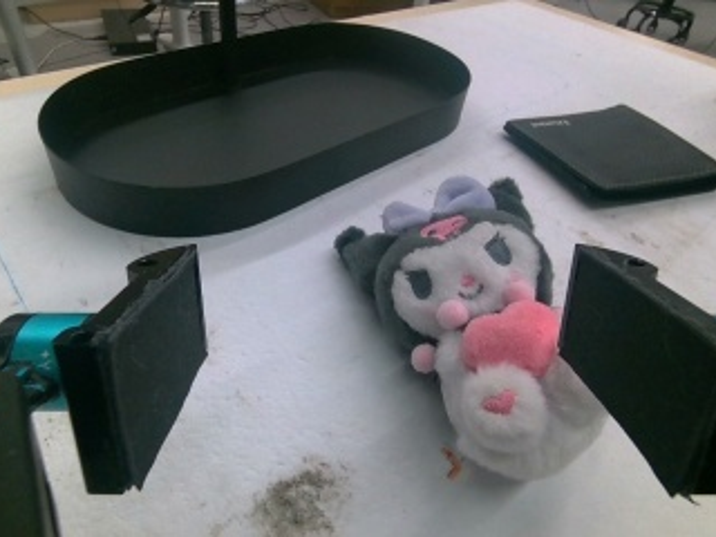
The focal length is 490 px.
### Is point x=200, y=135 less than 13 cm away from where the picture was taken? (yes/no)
no

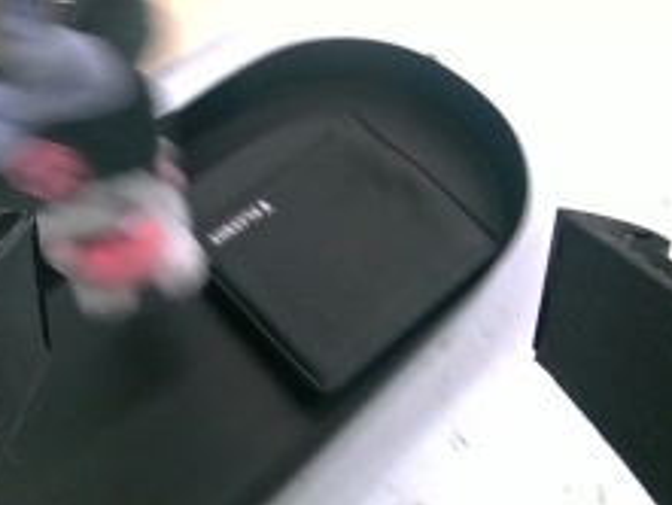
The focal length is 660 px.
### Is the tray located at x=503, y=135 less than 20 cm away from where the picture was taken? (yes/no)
no

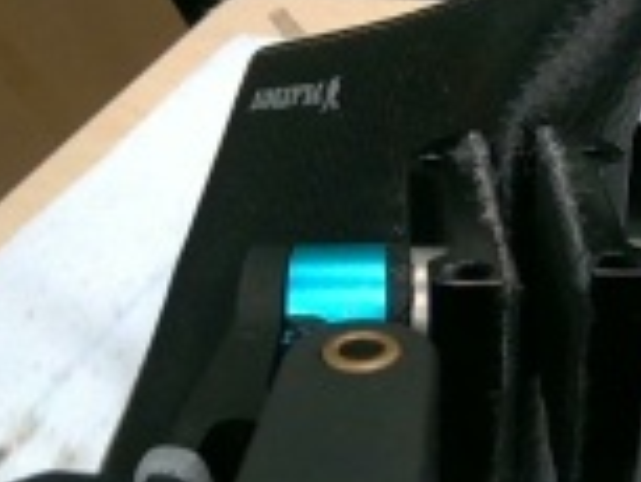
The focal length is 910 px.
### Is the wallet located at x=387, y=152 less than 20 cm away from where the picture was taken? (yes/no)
yes

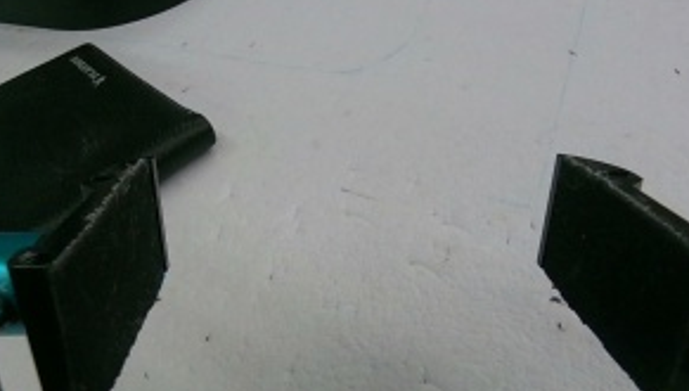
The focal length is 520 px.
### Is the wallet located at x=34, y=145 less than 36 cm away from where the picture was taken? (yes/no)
yes

